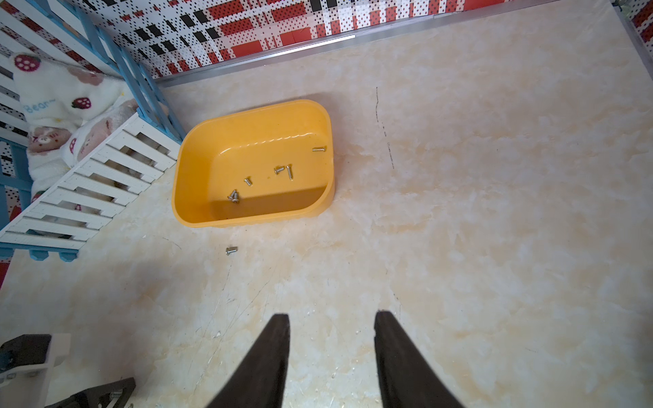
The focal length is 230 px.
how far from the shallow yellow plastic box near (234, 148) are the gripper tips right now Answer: 38.8 cm
